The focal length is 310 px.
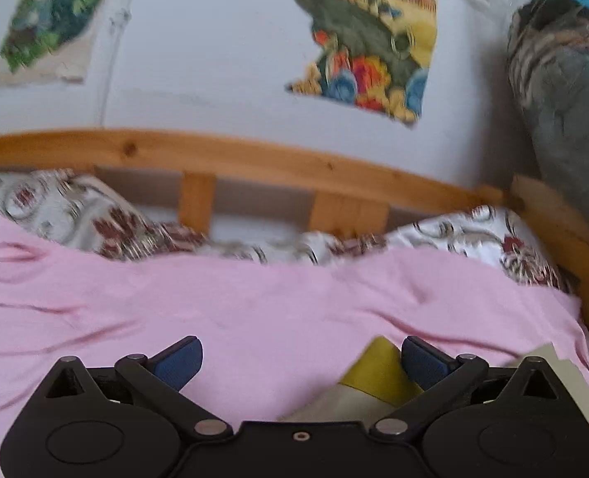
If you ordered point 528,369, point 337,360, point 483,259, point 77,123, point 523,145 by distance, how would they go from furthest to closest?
1. point 523,145
2. point 77,123
3. point 483,259
4. point 337,360
5. point 528,369

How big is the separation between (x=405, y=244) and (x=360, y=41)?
349 millimetres

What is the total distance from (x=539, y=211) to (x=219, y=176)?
54.7 cm

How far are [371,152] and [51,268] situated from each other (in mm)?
501

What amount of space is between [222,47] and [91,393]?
501 mm

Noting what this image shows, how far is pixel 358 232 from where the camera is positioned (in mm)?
464

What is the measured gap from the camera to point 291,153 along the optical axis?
416 mm

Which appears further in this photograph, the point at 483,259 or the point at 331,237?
the point at 331,237

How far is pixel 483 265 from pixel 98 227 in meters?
0.482

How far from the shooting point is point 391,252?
1.237ft

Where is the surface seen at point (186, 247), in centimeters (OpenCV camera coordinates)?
(-14.1, 0.9, 38.5)

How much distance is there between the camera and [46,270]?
10.45 inches

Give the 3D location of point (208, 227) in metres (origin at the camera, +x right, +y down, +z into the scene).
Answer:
(-0.124, -0.017, 0.432)

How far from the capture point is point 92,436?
45 mm

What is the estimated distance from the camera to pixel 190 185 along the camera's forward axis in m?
0.410

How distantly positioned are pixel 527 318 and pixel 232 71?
52.1 cm

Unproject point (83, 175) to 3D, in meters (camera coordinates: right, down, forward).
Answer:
(-0.308, -0.099, 0.368)

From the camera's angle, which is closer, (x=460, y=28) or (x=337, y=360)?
(x=337, y=360)

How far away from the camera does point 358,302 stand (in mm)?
304

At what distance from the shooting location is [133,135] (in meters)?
0.376

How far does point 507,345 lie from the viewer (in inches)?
9.19

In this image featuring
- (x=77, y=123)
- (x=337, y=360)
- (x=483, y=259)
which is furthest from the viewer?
(x=77, y=123)
